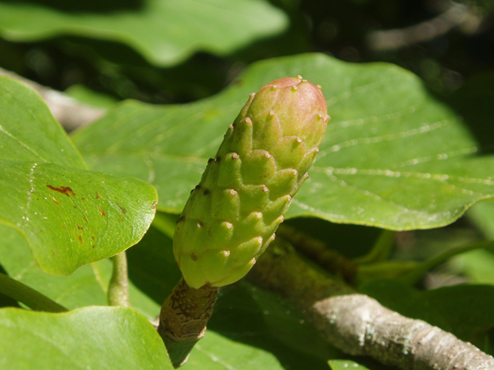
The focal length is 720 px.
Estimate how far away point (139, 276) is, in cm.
26.9
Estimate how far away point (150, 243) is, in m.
0.277
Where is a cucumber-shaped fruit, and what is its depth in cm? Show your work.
Pixel: (250, 183)
Edges: (191, 286), (307, 81)
Size in the image = √((307 − 191)² + (286 − 81)²) = 236 px
Actual size ≈ 6.3 cm
Distance from the camera = focal length × actual size ÷ size in the image = 720 × 6.3 ÷ 236 = 19.2 cm
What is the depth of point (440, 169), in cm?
28.5
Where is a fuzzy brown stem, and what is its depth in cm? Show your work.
Pixel: (185, 319)
Edges: (171, 362), (196, 289)
Size in the image = √((196 − 171)² + (362 − 289)²) = 77 px
Actual size ≈ 2.3 cm
Distance from the camera = focal length × actual size ÷ size in the image = 720 × 2.3 ÷ 77 = 21.5 cm
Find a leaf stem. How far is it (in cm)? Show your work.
Pixel: (119, 282)
Edges: (118, 305), (120, 253)
Size in the image = √((120 − 118)² + (305 − 253)²) = 52 px
Actual size ≈ 1.6 cm
Distance from the camera = focal length × actual size ÷ size in the image = 720 × 1.6 ÷ 52 = 22.2 cm
